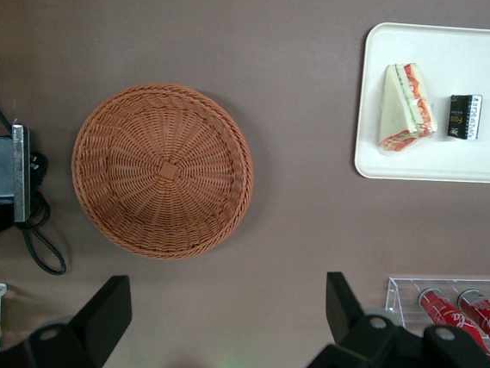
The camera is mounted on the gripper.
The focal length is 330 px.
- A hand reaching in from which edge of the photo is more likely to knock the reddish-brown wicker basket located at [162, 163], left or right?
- left
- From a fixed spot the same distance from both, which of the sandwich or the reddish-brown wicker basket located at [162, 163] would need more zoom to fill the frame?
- the sandwich
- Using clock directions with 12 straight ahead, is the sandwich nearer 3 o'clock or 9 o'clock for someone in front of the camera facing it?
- 9 o'clock
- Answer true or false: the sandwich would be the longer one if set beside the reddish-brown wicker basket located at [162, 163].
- false
